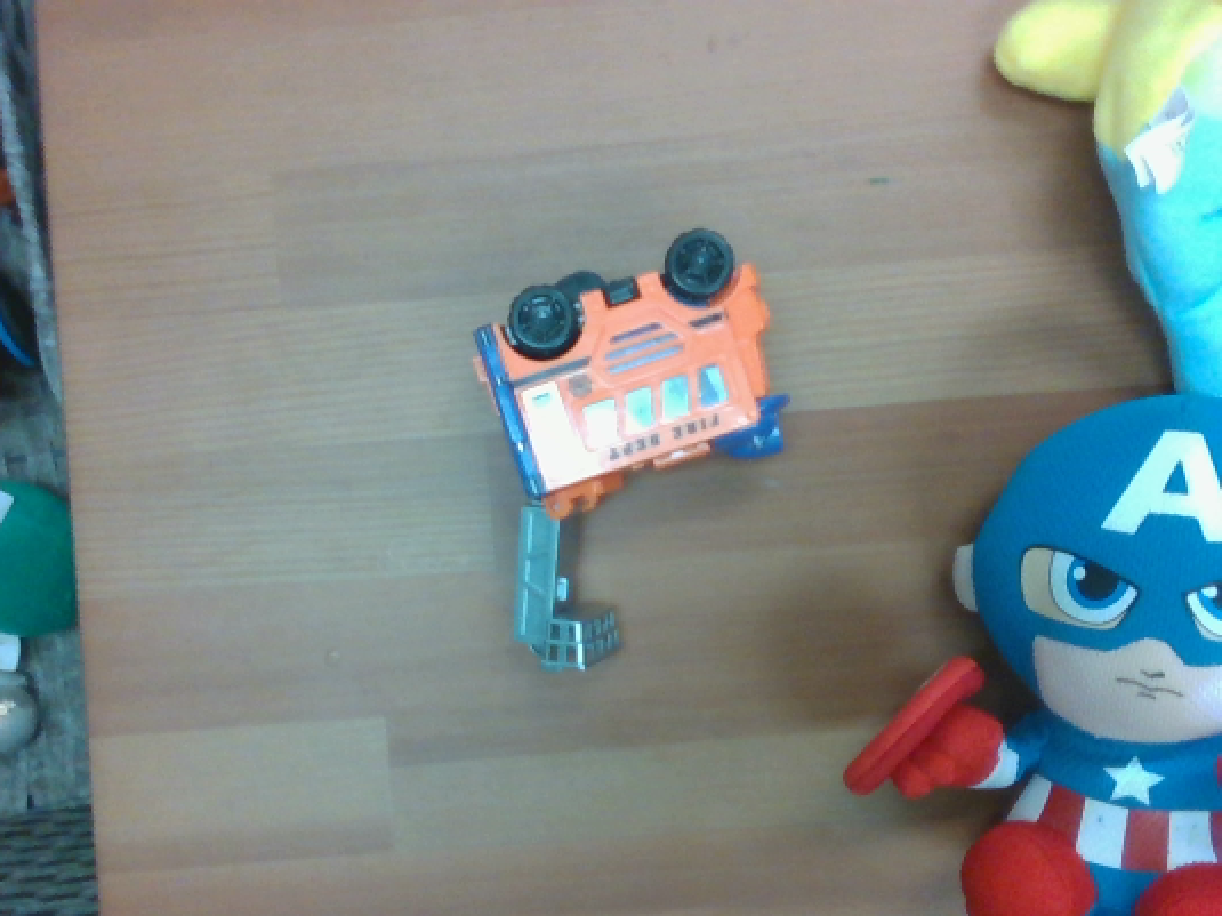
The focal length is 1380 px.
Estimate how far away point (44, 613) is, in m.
0.769
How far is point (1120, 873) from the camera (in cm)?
35.3
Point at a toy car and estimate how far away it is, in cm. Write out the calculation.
Location: (611, 378)
Opposite edges: (504, 421), (765, 330)
Size in the image = √((765 − 504)² + (421 − 330)²) = 276 px
True size ≈ 7.6 cm
Distance from the camera = focal length × true size ÷ size in the image = 1380 × 7.6 ÷ 276 = 38.0 cm
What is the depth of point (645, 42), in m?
0.408
